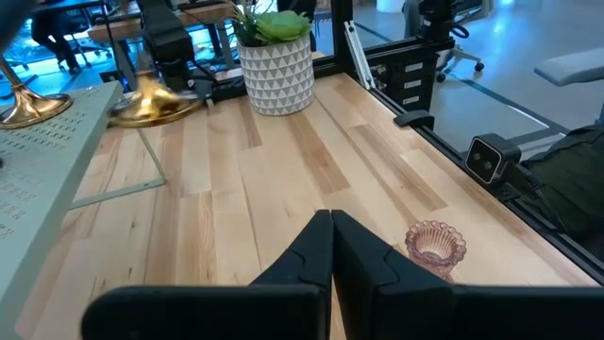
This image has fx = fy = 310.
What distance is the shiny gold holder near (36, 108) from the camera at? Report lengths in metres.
The shiny gold holder near (36, 108) is at a depth of 0.303 metres.
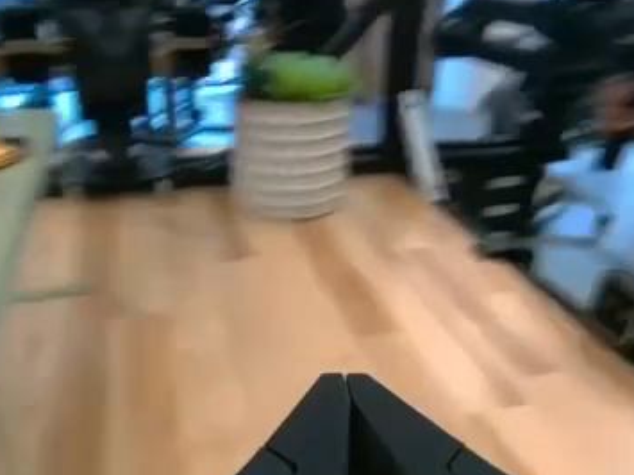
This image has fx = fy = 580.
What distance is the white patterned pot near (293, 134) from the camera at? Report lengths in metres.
The white patterned pot near (293, 134) is at a depth of 0.600 metres.
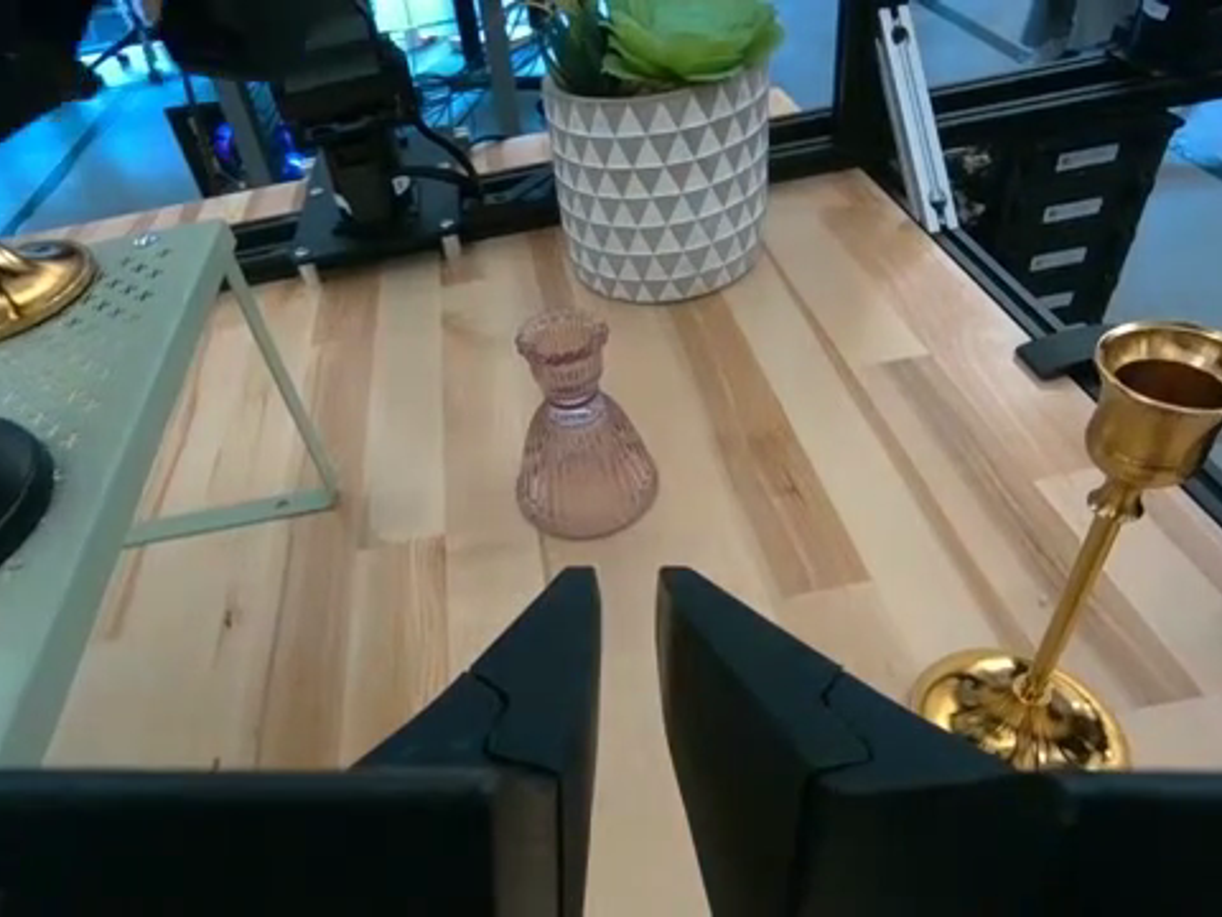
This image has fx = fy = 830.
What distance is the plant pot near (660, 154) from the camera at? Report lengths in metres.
The plant pot near (660, 154) is at a depth of 0.454 metres.
